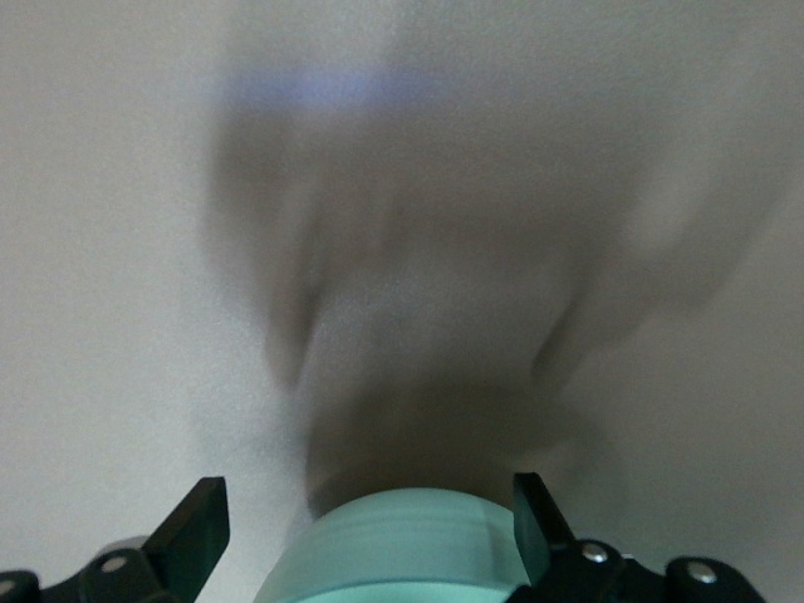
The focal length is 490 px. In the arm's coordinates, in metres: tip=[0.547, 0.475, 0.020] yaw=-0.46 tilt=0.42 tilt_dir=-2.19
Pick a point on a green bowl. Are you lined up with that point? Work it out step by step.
Green bowl: pixel (402, 547)
Where the gripper would land: (373, 480)
Offset right in the image ≈ 0.012 m
Offset up in the image ≈ -0.003 m
Image right, in the arm's axes = (cos(yaw), sin(yaw)) = (cos(-0.46), sin(-0.46)) = (0.896, -0.444)
Image up, in the arm's axes = (-sin(yaw), cos(yaw)) = (0.444, 0.896)
Move = offset right × image right + offset up × image up = 0.012 × (0.896, -0.444) + (-0.003) × (0.444, 0.896) = (0.009, -0.008) m
Goal = tip + move = (0.547, 0.475) + (0.009, -0.008) = (0.556, 0.467) m
Length of the move = √(0.009² + (-0.008)²) = 0.012 m
Lined up (within 0.02 m)? 0.012 < 0.02, so yes
